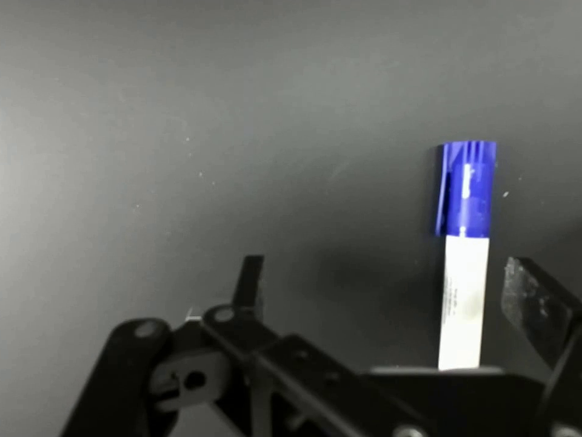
Looking at the spot at (259,27) and the spot at (294,394), what sits nearer the lens is the spot at (294,394).
The distance from the camera to the marker seen at (464,273) is 17 centimeters.
The image puts the spot at (105,329) at a depth of 19 centimeters.
Measured from the camera, the spot at (262,104) is 18 centimeters away.
Of the spot at (255,275) and the spot at (119,125), the one nearer the lens is the spot at (255,275).
